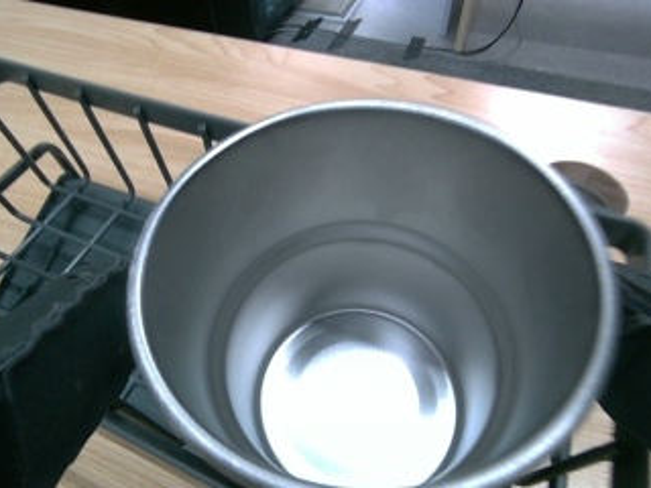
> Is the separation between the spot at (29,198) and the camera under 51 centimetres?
yes
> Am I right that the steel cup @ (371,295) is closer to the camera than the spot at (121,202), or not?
yes
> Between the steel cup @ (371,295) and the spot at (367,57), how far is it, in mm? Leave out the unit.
1505
